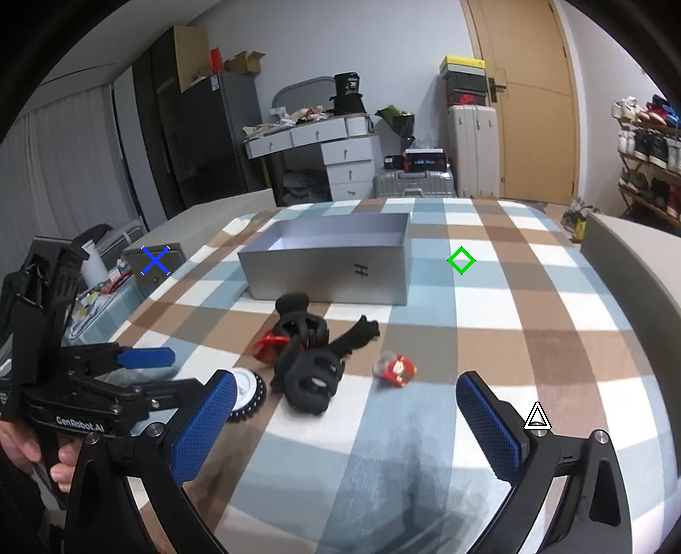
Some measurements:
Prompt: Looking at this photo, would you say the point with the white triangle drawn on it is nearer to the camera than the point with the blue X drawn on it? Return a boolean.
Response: true

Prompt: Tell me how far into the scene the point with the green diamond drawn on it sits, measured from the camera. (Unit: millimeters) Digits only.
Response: 307

